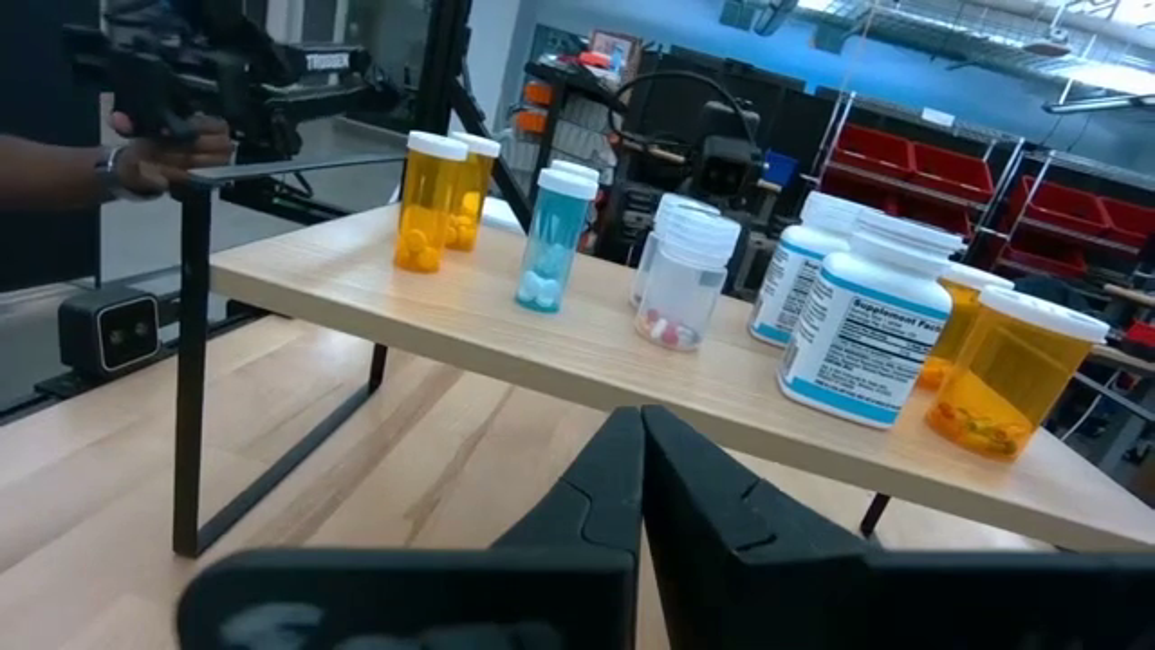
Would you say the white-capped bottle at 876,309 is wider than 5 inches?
no
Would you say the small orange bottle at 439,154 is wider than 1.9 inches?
no
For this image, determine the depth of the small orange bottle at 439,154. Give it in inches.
about 10.0 inches
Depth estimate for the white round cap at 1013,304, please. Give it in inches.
about 9.2 inches
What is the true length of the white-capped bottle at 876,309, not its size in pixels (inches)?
about 3.2 inches
